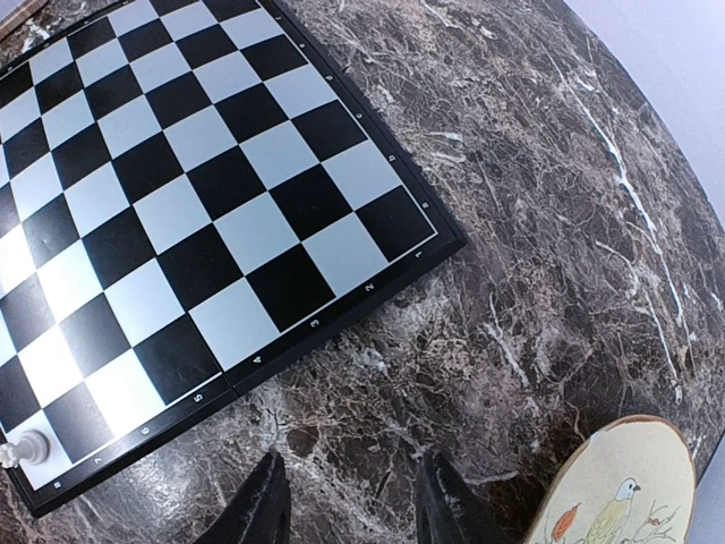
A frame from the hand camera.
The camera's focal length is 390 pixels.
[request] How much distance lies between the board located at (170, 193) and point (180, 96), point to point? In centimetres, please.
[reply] around 6.1 centimetres
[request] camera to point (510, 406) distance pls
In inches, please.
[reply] around 8.1 inches
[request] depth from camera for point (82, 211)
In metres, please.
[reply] around 0.167 metres
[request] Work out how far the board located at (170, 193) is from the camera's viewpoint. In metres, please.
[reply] around 0.178 metres
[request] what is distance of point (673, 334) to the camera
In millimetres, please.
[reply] around 247 millimetres
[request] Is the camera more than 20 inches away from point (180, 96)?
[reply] nope
